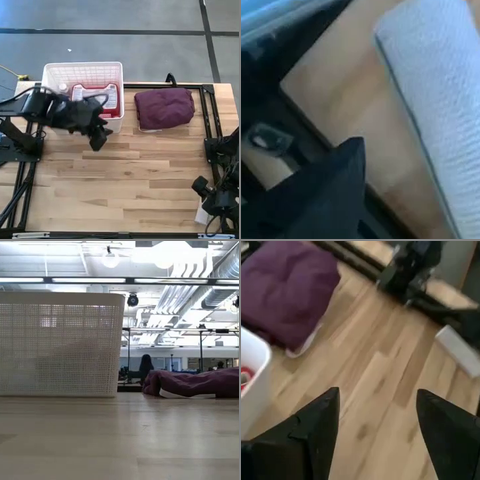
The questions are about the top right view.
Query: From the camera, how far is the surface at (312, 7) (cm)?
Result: 20.5 cm
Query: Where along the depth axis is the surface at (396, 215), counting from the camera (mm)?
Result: 229 mm
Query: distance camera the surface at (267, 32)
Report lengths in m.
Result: 0.197 m
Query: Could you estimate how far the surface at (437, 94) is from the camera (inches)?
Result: 6.5 in
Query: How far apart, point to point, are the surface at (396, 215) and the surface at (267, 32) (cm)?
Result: 12.8 cm
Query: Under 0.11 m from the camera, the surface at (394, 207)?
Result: no
